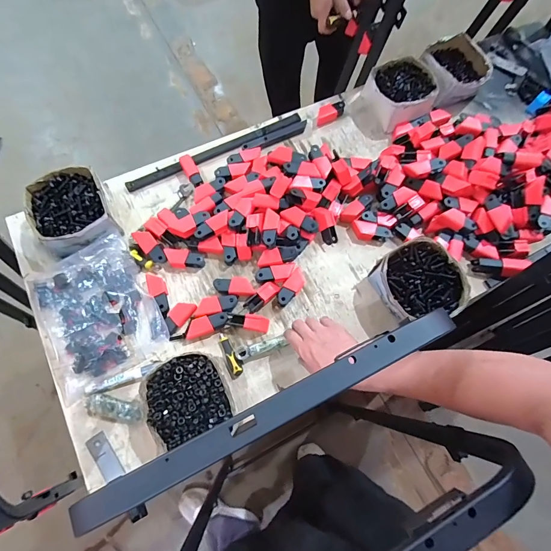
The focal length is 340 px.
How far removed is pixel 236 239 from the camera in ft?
2.336

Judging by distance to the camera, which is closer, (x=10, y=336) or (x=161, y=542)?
(x=161, y=542)

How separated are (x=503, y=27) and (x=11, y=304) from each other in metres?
1.559

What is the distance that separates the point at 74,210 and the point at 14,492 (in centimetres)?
119.2

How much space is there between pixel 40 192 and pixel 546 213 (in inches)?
41.10

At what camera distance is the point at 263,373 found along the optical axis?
655 mm

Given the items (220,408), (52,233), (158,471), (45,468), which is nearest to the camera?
(158,471)

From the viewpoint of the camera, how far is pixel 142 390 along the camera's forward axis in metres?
0.568

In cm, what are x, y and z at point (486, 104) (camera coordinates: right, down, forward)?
(56.9, -46.1, 91.5)

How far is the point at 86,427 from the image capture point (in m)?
0.612

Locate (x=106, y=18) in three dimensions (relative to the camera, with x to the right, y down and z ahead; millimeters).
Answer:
(-949, -1438, 1899)

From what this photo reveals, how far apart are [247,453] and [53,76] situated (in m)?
2.058

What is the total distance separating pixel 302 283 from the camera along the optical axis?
69.8 cm

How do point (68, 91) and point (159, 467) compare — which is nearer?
point (159, 467)

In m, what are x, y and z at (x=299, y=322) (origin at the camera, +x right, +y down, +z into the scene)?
(0.044, 0.087, 0.623)

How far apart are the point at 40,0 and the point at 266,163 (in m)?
2.186

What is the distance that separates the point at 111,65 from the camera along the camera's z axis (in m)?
1.834

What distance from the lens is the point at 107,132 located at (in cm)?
172.7

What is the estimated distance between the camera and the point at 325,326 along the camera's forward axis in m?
0.592

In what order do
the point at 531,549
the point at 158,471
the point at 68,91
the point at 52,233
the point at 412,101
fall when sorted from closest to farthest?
the point at 158,471, the point at 52,233, the point at 412,101, the point at 531,549, the point at 68,91

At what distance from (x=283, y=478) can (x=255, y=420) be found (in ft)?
3.600

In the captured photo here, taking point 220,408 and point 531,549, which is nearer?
point 220,408

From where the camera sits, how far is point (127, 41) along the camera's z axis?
6.204ft
